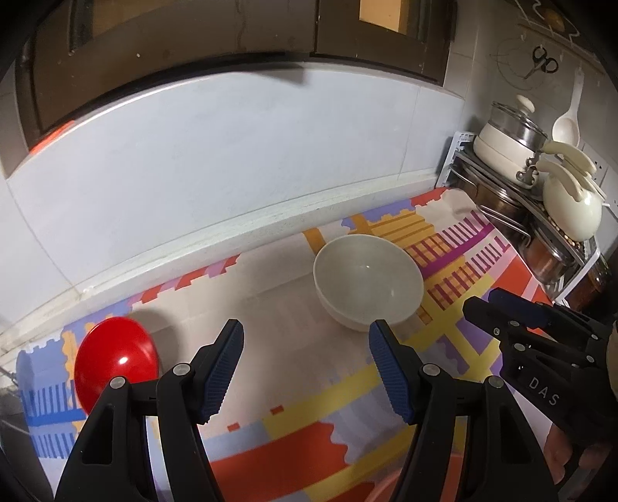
Query: How distant is the spot at x=484, y=224 from the spot at x=250, y=460?
Options: 25 cm | 55 cm | 121 cm
Result: 55 cm
Query: distance camera the spot at x=189, y=347
Options: 12 cm | 24 cm
Result: 24 cm
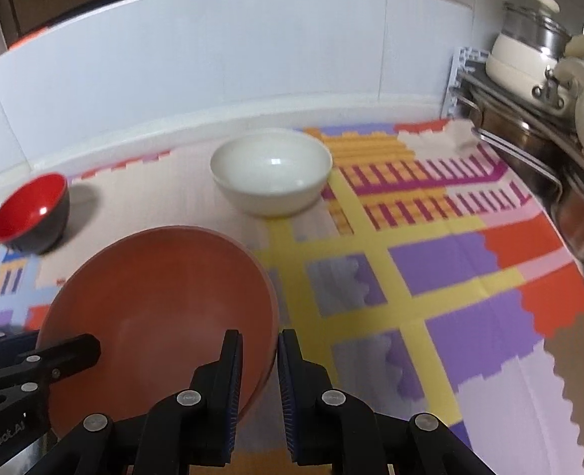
Query: How distant is the spot at x=255, y=319 from the spot at x=323, y=55?
Options: 61 cm | 39 cm
Result: 39 cm
Query: distance camera the spot at x=323, y=55
Options: 19 cm | 39 cm
Result: 39 cm
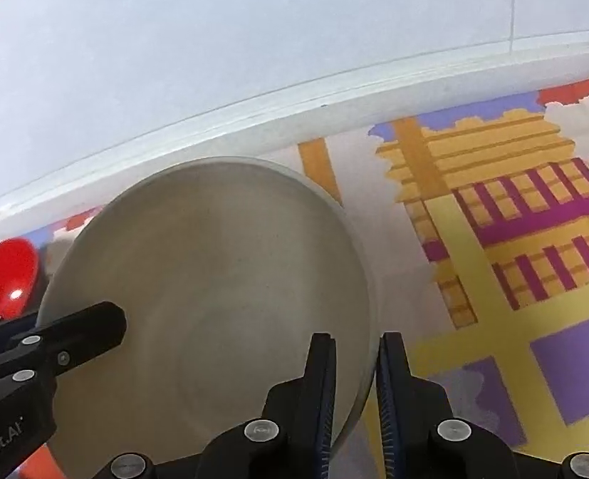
Query: How distant is the spot at x=519, y=349 from the spot at x=128, y=378?
Options: 22 cm | 34 cm | 53 cm
Result: 22 cm
Query: distance camera the spot at x=448, y=60
Options: 21 cm | 37 cm
Result: 37 cm
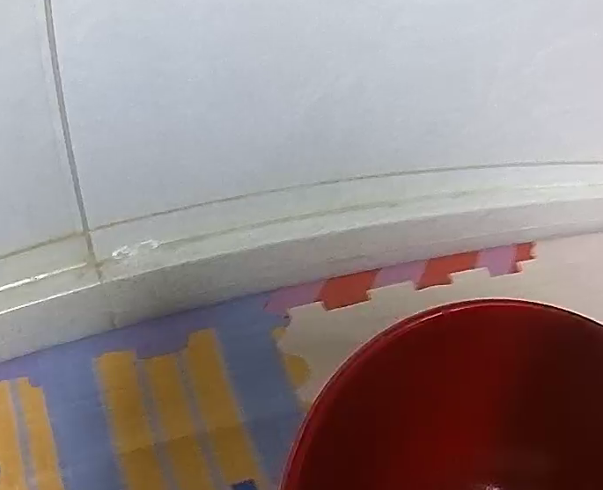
Query: How distant is the spot at x=467, y=400 from the spot at x=186, y=54?
Options: 16 cm | 9 cm | 5 cm | 3 cm
Result: 16 cm
Query: distance camera the spot at x=467, y=400
Options: 13 cm | 27 cm | 3 cm | 7 cm
Result: 13 cm
